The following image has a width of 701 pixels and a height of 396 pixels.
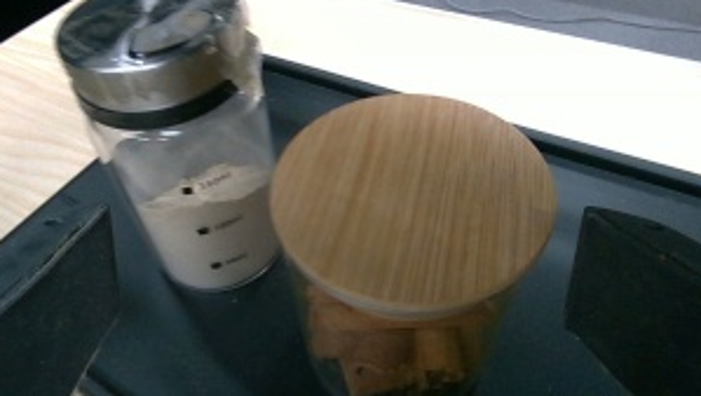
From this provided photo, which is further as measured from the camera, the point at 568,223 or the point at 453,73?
the point at 453,73

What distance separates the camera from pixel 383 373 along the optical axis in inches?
5.68

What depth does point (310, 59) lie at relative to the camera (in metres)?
0.334

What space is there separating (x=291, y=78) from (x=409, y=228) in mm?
203

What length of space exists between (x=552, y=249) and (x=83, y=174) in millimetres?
236

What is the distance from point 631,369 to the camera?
88 mm

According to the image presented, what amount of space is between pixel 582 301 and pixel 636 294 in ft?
0.047

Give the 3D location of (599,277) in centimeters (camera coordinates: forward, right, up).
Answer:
(9.4, 4.3, -1.4)

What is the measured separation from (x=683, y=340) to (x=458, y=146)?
2.99 inches

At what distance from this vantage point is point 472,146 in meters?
0.143

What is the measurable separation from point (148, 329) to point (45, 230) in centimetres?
13.3

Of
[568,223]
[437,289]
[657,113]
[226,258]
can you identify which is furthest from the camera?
[657,113]

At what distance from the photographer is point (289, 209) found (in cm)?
12.9

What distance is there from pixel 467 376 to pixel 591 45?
26.4cm

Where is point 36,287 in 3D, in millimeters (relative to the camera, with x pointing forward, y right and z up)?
(64, -42, -12)

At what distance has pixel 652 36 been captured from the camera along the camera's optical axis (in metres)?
1.540

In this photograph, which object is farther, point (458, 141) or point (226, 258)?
point (226, 258)

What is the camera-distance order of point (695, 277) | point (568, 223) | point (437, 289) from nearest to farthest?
point (695, 277) → point (437, 289) → point (568, 223)

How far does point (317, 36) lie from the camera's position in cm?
35.3

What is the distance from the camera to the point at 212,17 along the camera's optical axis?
0.474ft

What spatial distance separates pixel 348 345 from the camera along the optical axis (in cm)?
13.7

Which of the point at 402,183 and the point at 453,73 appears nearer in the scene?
the point at 402,183

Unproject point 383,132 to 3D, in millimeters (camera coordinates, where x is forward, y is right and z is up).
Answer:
(147, 9, 19)
